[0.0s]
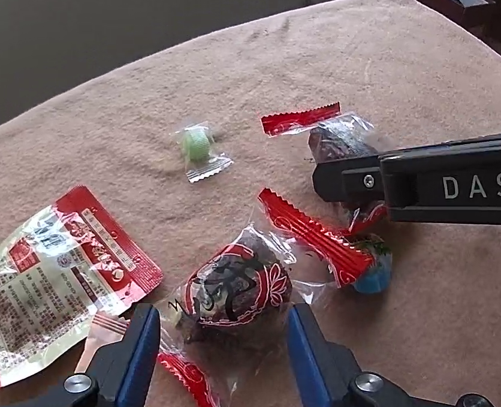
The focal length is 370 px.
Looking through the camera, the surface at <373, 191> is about 0.147 m away.
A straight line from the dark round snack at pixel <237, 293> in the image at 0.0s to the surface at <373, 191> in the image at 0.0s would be 0.072 m long.
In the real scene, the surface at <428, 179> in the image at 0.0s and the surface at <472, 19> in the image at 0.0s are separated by 0.742 m, point to point.
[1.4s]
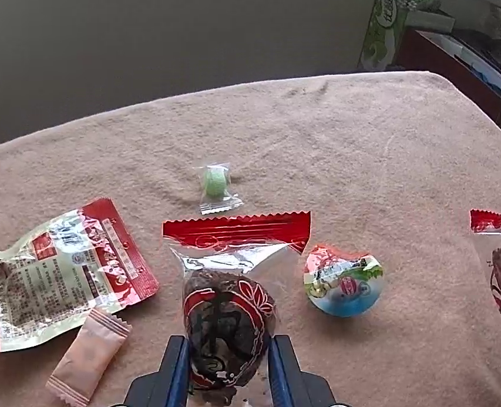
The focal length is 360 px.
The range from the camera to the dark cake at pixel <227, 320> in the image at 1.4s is 0.110 m.
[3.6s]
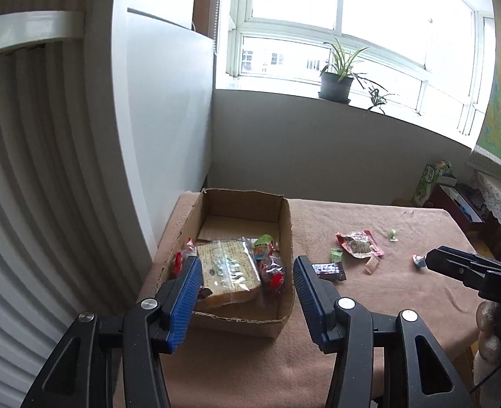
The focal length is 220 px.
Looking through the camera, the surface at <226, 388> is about 0.200 m away.
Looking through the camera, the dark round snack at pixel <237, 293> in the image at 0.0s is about 0.115 m away.
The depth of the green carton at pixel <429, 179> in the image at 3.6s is 0.900 m.
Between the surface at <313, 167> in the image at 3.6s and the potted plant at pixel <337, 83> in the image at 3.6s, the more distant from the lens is the surface at <313, 167> in the image at 3.6s.
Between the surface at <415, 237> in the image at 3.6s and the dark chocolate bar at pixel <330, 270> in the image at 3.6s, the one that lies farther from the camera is the surface at <415, 237> in the image at 3.6s.
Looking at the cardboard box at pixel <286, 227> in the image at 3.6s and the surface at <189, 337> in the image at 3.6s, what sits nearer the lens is the surface at <189, 337> in the image at 3.6s.
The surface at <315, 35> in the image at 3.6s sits 1.194 m from the camera.
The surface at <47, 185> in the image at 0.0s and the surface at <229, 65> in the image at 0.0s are 0.156 m apart.
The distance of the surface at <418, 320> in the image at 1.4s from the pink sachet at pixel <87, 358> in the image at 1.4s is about 0.175 m.
